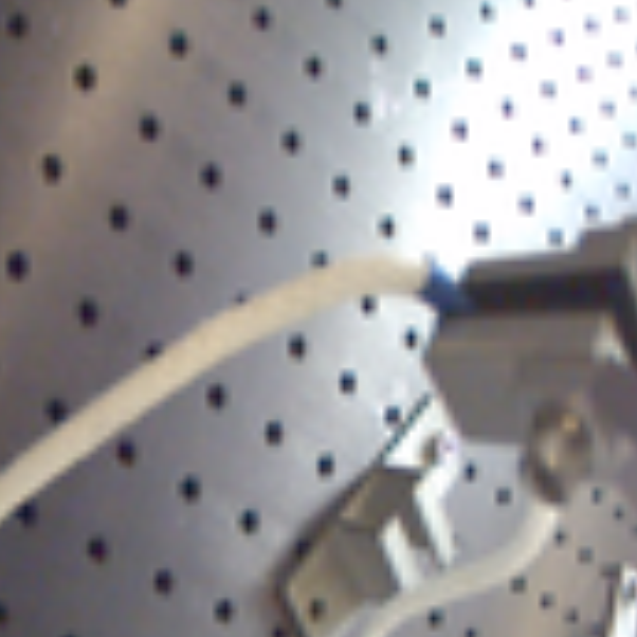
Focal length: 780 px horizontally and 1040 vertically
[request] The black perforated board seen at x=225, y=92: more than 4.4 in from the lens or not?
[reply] Yes.
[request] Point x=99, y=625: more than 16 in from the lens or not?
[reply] No.
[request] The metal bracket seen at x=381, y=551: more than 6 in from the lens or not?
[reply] Yes.
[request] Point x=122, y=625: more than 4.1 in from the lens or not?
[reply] Yes.
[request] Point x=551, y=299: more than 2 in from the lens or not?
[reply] Yes.
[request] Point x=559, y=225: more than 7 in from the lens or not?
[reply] Yes.
